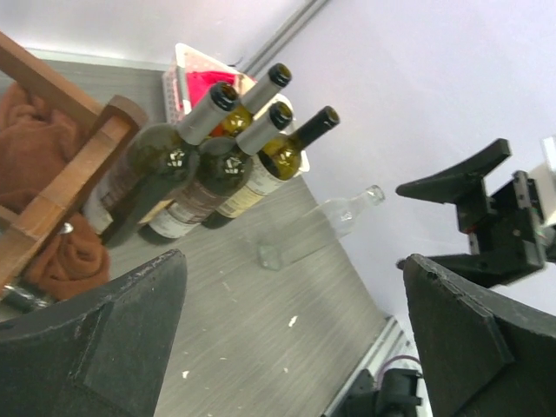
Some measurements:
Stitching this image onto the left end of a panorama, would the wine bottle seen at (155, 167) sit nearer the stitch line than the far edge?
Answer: no
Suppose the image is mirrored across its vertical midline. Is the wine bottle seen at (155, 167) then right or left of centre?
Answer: right
